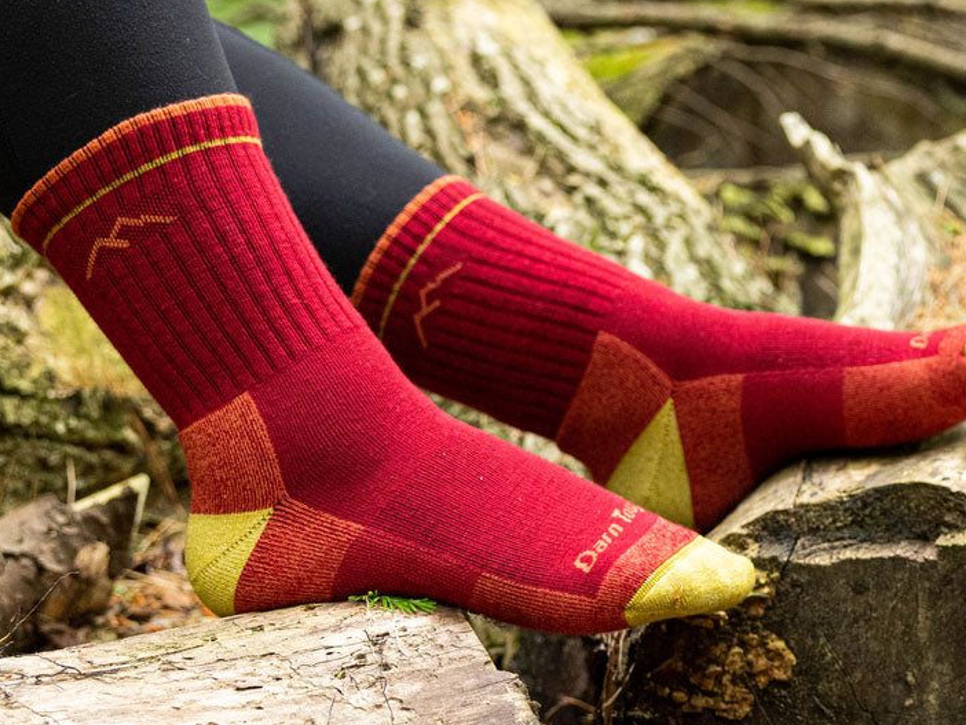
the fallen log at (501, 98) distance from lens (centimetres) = 98.6
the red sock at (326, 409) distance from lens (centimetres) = 63.9
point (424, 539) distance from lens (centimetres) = 63.2
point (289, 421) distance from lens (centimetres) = 63.7
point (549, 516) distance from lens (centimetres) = 63.8
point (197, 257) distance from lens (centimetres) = 61.9
